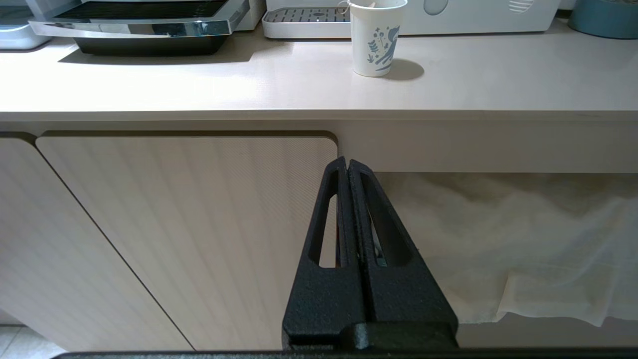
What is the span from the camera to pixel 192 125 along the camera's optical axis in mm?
406

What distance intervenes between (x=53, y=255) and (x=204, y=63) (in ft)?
1.57

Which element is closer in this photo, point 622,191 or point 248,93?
point 248,93

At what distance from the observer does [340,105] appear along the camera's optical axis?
0.39 meters

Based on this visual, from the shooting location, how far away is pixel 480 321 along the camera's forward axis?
732 millimetres

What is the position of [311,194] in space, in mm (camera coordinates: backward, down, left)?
(-473, 17, 14)

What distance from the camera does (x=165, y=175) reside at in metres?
0.46

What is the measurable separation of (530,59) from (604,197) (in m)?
0.38

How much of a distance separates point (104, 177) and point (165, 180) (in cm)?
8.8

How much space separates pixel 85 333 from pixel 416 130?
1023 millimetres

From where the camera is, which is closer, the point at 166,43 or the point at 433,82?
the point at 433,82

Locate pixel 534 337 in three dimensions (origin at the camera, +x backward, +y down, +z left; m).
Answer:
(-0.839, 0.403, -0.554)

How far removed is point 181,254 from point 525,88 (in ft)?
1.98

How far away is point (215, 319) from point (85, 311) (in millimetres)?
322

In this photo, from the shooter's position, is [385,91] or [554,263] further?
[554,263]

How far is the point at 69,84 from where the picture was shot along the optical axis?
17.65 inches

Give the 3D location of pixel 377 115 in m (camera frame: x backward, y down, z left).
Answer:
(-0.387, -0.080, -0.067)

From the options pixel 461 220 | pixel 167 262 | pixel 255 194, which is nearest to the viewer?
pixel 255 194

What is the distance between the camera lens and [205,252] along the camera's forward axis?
1.911 feet

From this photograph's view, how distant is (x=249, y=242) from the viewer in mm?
556

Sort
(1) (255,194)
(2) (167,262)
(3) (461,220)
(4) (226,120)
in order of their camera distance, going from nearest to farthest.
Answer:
(4) (226,120) → (1) (255,194) → (2) (167,262) → (3) (461,220)

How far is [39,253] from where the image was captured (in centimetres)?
61.5

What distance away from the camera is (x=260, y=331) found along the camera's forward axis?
819mm
